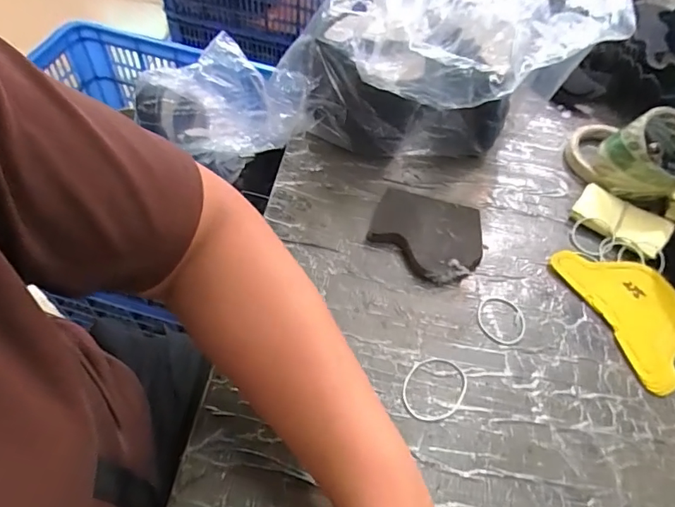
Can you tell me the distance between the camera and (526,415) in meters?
0.396

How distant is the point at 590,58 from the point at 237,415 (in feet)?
2.024

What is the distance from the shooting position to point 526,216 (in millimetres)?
519

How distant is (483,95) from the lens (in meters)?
0.343

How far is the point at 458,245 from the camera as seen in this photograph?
18.40 inches

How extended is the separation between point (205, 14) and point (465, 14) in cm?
118.2

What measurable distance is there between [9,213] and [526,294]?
0.414 meters

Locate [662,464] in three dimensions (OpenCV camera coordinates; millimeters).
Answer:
(259, 168, 382)

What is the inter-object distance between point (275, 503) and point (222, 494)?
3.8 cm

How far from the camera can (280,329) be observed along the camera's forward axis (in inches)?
11.23

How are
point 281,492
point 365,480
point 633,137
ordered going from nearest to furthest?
point 365,480
point 281,492
point 633,137

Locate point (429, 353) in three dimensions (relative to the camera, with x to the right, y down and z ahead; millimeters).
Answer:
(80, 87, 421)

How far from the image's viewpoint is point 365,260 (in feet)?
1.534

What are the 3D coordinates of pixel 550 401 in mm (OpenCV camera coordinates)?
(179, 124, 404)

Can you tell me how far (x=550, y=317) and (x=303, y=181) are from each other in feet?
0.916

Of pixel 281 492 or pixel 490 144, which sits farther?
pixel 490 144

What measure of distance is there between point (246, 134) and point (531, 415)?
23.00 inches

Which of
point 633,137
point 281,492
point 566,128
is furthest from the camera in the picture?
point 566,128

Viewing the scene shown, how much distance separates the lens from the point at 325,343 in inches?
11.47

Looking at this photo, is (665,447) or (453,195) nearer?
(665,447)

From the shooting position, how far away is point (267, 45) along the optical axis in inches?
57.77

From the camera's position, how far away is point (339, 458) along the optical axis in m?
0.262
